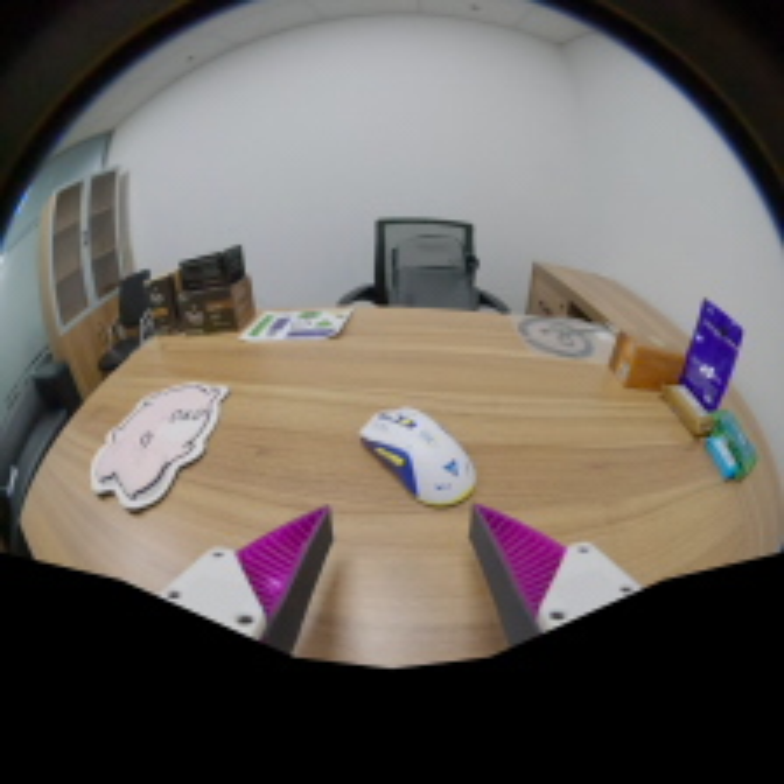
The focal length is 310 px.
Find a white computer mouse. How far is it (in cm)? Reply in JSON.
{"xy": [418, 453], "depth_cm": 25.5}
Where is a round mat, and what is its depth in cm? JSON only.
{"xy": [565, 337], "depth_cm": 52.2}
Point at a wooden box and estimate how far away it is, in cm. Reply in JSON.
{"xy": [649, 358], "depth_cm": 35.5}
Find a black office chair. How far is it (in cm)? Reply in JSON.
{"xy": [428, 260], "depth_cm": 110.7}
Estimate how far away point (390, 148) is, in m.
1.213
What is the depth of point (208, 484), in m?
0.256
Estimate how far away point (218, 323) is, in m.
0.544
